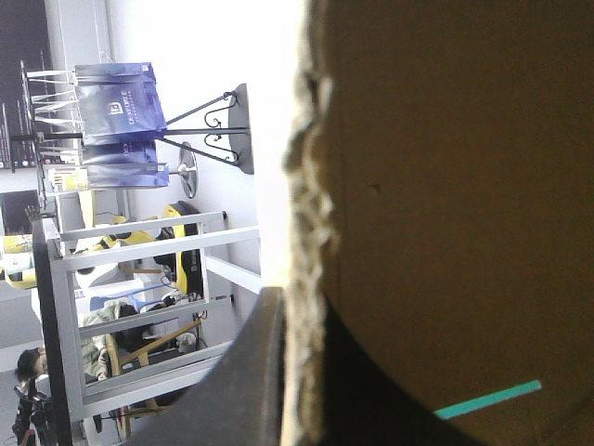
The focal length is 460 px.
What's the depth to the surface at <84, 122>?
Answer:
Around 2.48 m.
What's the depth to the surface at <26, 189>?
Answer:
Around 3.50 m.
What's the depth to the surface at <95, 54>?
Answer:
Around 4.42 m.
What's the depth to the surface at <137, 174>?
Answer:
Around 2.62 m.
